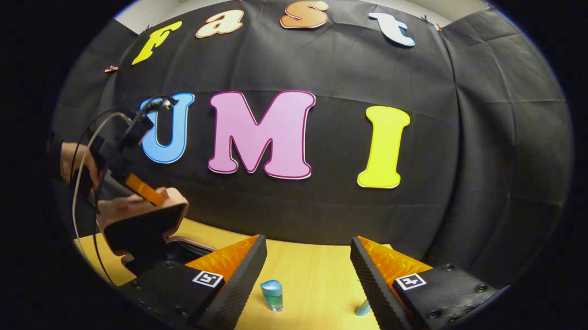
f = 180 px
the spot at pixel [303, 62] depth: 20.1 inches
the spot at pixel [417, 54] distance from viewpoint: 18.5 inches
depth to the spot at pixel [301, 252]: 23.3 inches
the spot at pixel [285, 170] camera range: 21.9 inches
